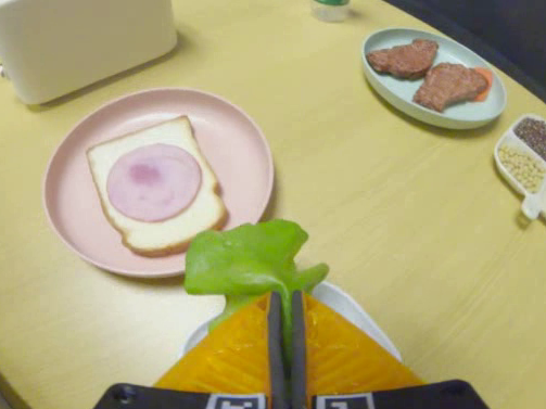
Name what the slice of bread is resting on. A pink plate.
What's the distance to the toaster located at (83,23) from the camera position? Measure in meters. 0.283 m
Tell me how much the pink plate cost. Can't tell from the photo.
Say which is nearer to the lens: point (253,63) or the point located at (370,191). The point located at (370,191)
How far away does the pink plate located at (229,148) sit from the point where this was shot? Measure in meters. 0.313 m
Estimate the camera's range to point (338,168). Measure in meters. 0.331 m
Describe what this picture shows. A gripper with orange fingers holds a green leaf over a yellowish table with a slice of bread and a round pink slice on a pink plate, two brown meat-like pieces on another plate, and a white appliance-like object.
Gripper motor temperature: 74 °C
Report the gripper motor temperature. The gripper motor temperature is 74 °C.
